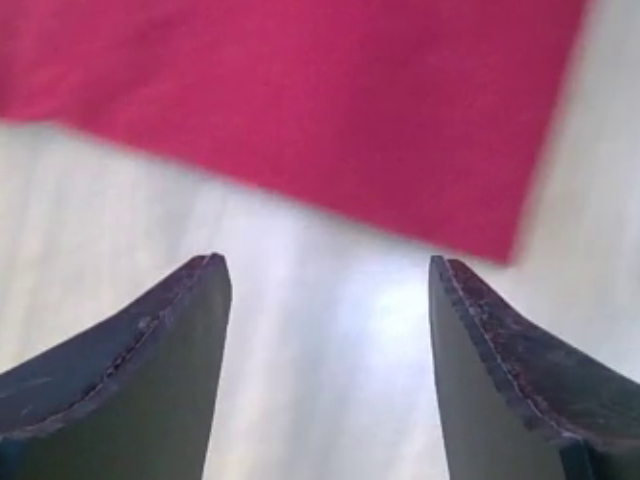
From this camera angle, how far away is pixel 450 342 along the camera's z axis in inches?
4.57

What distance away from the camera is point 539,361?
90 millimetres

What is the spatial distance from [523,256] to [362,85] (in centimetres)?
6.9

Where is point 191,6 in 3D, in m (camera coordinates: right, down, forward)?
(-0.038, -0.070, 0.222)

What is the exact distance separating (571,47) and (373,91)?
5.6 cm

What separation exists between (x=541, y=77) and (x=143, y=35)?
120 millimetres

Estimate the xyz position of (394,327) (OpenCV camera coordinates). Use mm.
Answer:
(23, 27, 235)

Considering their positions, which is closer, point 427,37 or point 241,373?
point 427,37

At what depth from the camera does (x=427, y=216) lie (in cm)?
22.0

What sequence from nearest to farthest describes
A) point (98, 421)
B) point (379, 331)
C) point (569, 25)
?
1. point (98, 421)
2. point (569, 25)
3. point (379, 331)

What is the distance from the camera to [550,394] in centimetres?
8.0

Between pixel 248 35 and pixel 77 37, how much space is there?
57mm

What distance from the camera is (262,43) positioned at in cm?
21.8

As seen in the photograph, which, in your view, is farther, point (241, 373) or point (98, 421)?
point (241, 373)

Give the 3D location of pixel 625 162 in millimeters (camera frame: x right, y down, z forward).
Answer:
(86, -22, 207)

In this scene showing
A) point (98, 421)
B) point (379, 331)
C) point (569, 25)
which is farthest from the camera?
point (379, 331)

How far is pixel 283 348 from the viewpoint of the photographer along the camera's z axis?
0.246 metres

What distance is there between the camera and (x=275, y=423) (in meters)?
0.253

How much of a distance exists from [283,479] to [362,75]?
0.136 m

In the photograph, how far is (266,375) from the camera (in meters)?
0.250

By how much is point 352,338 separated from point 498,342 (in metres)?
0.144

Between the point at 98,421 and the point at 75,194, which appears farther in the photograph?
the point at 75,194

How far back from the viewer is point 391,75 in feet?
0.694
